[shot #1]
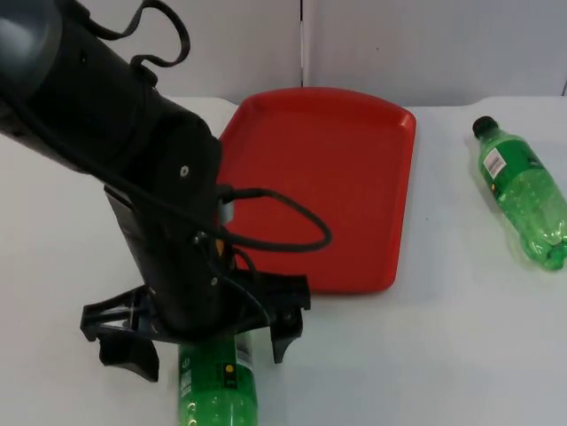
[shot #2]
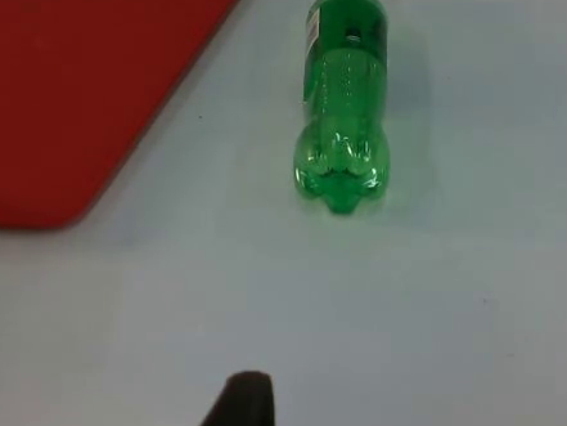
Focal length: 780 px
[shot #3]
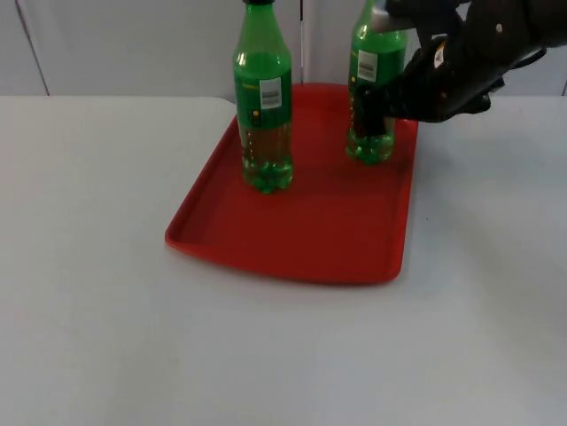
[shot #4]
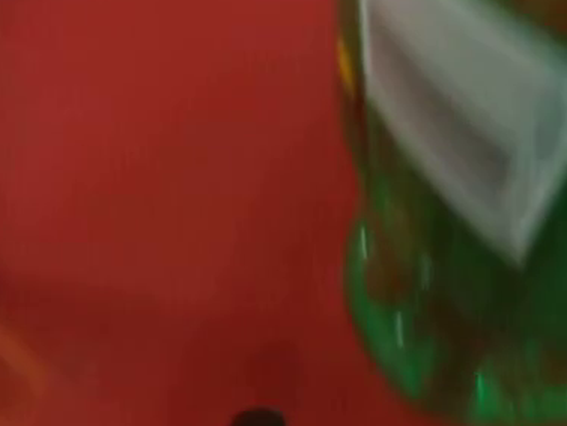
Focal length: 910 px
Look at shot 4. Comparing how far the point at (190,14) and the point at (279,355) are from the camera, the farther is the point at (190,14).
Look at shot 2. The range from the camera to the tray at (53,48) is 631 millimetres.
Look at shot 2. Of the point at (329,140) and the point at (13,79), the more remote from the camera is the point at (13,79).
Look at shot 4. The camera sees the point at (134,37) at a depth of 230 millimetres.
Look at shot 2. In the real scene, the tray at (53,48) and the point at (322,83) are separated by 245 millimetres, point to point.
